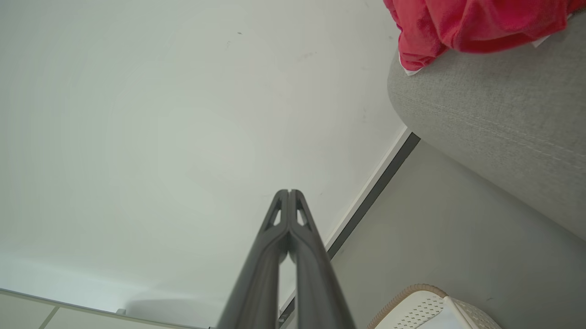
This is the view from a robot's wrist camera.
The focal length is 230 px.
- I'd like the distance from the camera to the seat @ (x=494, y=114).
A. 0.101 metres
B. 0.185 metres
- B
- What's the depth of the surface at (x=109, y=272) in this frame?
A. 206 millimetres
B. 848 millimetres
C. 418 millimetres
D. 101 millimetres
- B
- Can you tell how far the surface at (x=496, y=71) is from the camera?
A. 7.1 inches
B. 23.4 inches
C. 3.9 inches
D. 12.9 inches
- A
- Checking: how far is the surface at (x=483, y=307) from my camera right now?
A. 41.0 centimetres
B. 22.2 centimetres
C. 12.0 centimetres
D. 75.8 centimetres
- A
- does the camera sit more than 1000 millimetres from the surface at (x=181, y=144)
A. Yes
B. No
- B
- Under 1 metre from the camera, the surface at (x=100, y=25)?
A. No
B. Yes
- B
